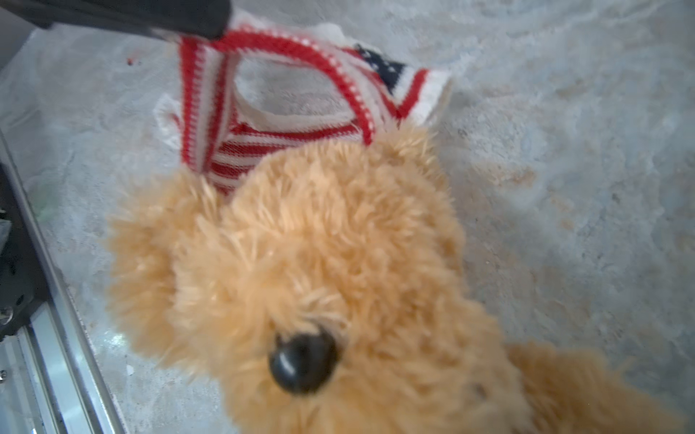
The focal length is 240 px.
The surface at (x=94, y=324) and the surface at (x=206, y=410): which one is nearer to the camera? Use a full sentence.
Of the surface at (x=94, y=324) and the surface at (x=206, y=410), the one in front from the camera's view is the surface at (x=206, y=410).

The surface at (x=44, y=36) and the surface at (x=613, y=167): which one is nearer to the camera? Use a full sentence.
Of the surface at (x=44, y=36) and the surface at (x=613, y=167), the one in front from the camera's view is the surface at (x=613, y=167).

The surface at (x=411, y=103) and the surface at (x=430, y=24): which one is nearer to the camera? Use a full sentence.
Of the surface at (x=411, y=103) and the surface at (x=430, y=24), the one in front from the camera's view is the surface at (x=411, y=103).

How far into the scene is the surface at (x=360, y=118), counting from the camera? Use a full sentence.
In this image, the depth of the surface at (x=360, y=118) is roughly 10.7 cm.

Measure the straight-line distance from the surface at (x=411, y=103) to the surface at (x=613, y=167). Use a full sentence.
distance from the surface at (x=411, y=103) to the surface at (x=613, y=167) is roughly 12.5 cm

